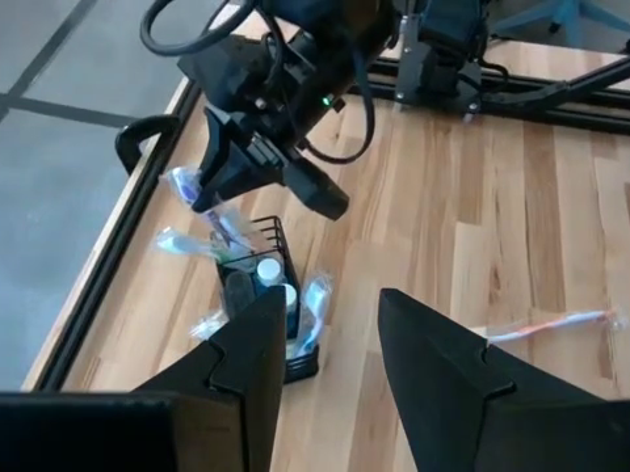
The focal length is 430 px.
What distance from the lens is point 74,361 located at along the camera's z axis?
467 millimetres

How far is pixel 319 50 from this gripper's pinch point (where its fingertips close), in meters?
0.24

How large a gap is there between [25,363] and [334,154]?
123.8 centimetres

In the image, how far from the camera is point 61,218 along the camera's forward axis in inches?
59.60

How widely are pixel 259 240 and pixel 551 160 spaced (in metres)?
0.45

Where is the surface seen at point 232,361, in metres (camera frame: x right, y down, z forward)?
(-0.013, 0.020, 0.067)

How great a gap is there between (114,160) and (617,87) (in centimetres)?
159.1

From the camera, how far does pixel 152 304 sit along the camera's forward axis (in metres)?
0.50

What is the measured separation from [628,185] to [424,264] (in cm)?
31.8

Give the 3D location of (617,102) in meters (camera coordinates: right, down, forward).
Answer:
(0.454, -0.200, 0.656)

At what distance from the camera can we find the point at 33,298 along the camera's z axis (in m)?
1.36

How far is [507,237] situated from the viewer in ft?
1.82

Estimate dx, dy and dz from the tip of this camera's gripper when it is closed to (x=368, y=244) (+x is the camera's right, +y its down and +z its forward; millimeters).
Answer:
(62, -9, 437)

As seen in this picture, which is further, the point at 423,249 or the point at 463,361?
the point at 423,249

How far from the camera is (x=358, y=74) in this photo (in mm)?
314

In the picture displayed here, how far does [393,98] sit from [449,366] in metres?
0.65

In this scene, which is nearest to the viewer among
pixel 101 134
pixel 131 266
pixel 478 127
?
pixel 131 266

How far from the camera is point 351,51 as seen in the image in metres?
0.30

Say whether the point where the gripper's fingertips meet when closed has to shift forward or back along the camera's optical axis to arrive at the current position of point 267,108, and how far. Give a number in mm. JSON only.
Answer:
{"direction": "forward", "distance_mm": 188}

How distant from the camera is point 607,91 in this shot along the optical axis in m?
0.66

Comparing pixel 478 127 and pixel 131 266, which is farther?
pixel 478 127

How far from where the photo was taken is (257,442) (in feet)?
0.23

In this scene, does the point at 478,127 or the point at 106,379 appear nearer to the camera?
the point at 106,379

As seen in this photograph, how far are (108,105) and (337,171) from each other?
1.57 m

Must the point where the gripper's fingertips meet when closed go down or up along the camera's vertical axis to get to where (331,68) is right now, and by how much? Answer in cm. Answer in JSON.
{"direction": "up", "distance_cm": 13.8}

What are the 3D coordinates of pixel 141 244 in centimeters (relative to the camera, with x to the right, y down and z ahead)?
(-22.7, 1.1, 54.2)

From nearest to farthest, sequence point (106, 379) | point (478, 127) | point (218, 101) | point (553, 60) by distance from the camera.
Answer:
point (218, 101) < point (106, 379) < point (478, 127) < point (553, 60)
